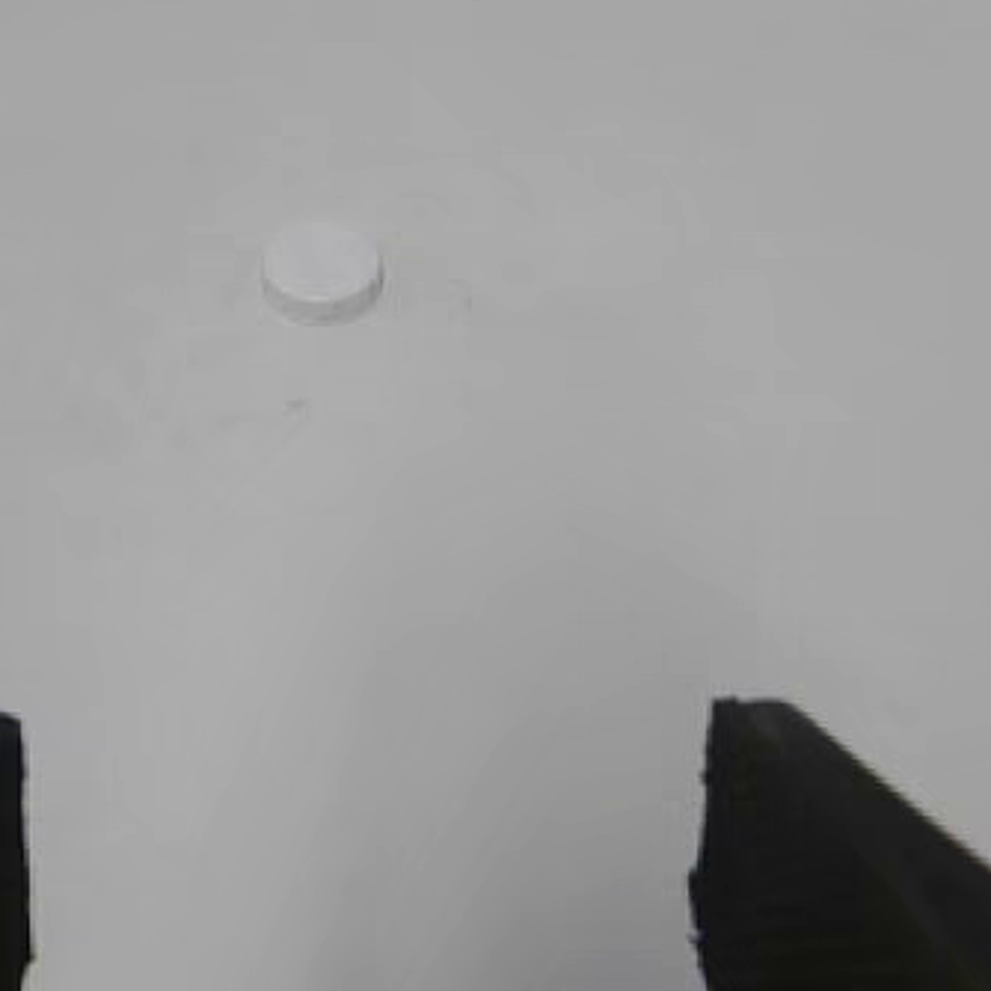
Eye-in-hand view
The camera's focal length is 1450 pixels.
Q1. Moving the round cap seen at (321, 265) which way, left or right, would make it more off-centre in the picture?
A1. left

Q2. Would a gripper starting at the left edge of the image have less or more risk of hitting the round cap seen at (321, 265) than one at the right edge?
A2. more

